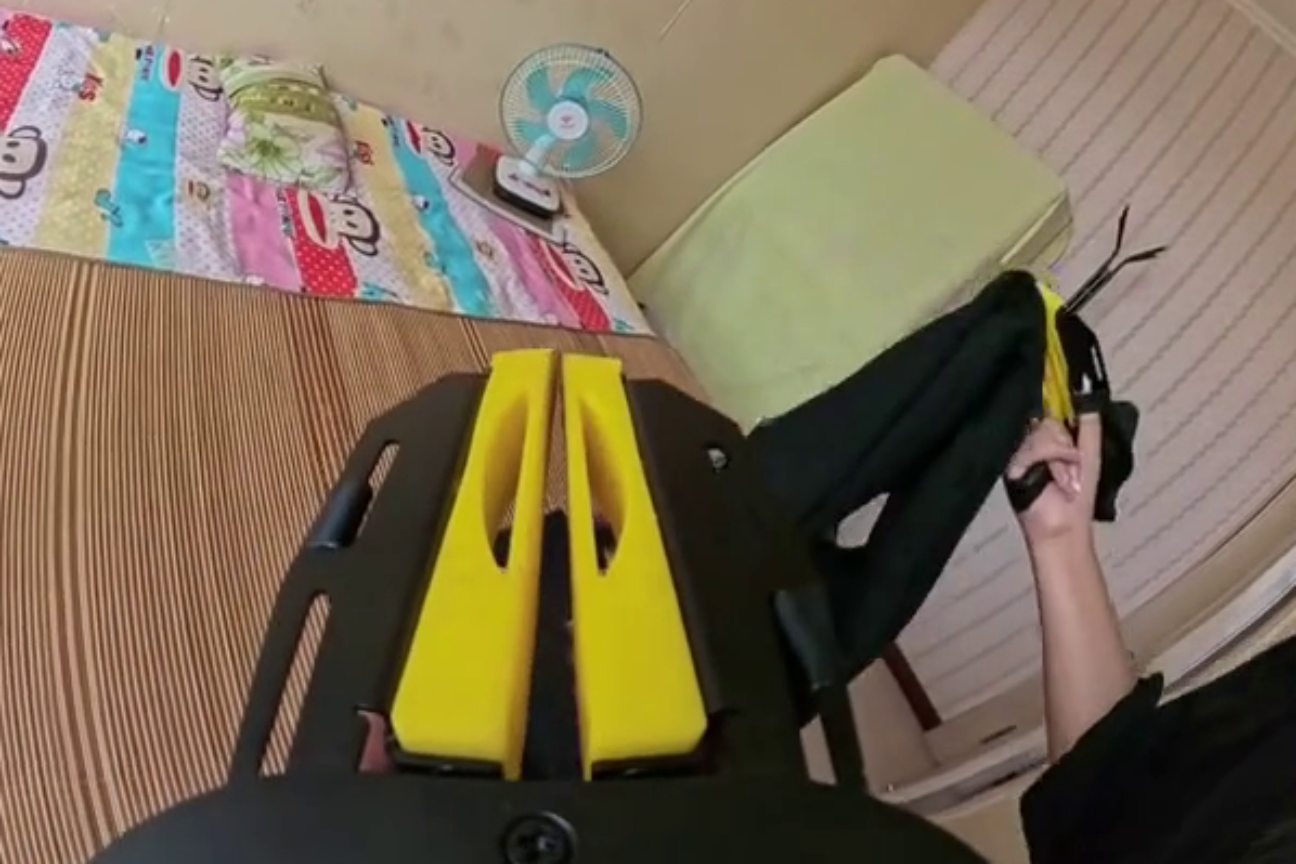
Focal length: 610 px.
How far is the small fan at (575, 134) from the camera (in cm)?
136.3
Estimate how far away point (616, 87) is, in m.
1.222
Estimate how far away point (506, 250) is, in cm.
120.8
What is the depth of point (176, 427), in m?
0.544
